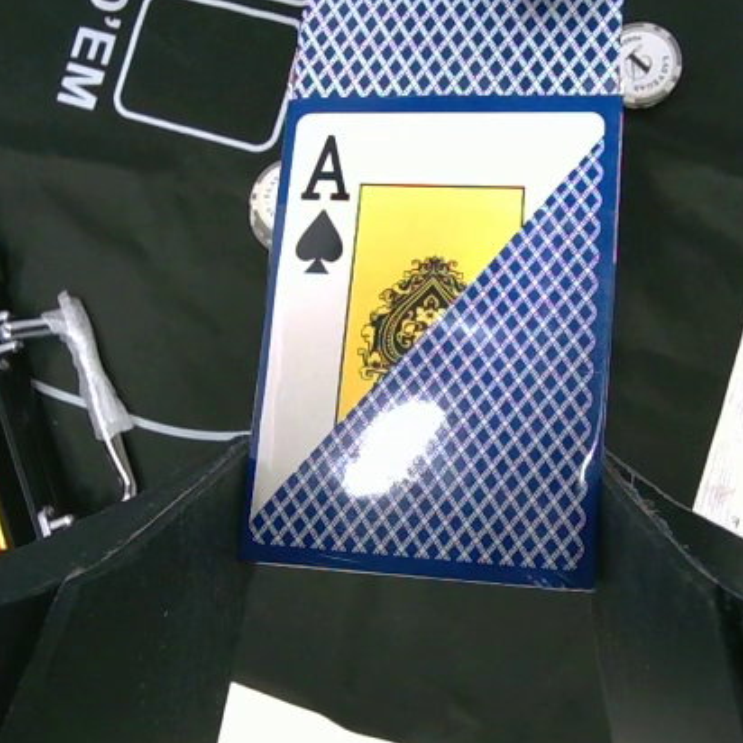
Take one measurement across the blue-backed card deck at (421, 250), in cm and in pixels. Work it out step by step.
Actual size ≈ 6.6 cm
Opposite edges: (275, 240), (613, 265)
Size in the image = √((613 - 275)² + (265 - 240)²) = 339 px
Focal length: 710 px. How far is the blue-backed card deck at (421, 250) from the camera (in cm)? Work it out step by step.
Distance = focal length × actual size / size in the image = 710 × 6.6 / 339 = 13.8 cm
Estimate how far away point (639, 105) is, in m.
0.339
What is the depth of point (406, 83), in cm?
14.2
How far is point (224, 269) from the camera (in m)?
0.363
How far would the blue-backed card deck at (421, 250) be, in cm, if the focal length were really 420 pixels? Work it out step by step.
Distance = focal length × actual size / size in the image = 420 × 6.6 / 339 = 8.2 cm
